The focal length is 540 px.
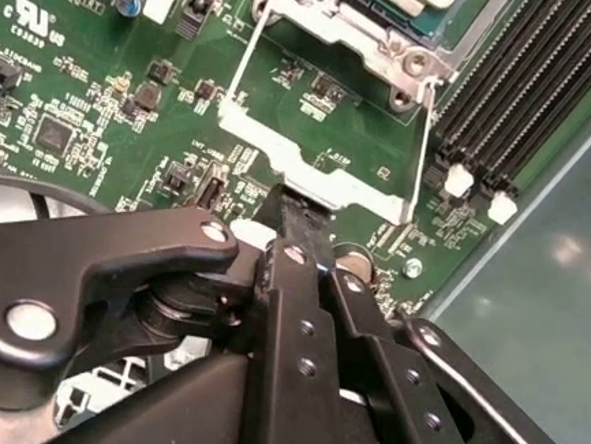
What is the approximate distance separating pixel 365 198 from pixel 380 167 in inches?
0.51

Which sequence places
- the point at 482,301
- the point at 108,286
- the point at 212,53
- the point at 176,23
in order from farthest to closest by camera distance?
the point at 482,301 > the point at 212,53 > the point at 176,23 > the point at 108,286

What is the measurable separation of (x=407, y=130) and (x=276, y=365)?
13.8 centimetres

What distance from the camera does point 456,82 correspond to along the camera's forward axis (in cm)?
19.4

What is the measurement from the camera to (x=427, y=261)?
0.23 meters

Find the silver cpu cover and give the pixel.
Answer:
[363,40]

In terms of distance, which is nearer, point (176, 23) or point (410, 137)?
point (176, 23)

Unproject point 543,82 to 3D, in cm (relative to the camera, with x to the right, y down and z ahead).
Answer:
(8.5, -4.8, 19.5)

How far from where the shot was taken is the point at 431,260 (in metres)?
0.22

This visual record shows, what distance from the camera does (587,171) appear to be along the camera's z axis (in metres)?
0.20

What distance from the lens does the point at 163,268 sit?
0.10m

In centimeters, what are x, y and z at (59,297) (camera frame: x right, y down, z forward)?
(-3.3, 1.1, 7.4)

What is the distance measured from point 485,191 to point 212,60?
0.10 metres

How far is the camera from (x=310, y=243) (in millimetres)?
143

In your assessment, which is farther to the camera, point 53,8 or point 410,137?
point 410,137

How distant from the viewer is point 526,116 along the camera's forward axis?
199 mm

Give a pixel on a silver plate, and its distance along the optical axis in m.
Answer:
(315, 178), 0.200 m

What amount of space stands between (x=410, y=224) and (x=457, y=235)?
0.068 feet

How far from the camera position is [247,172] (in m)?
0.20
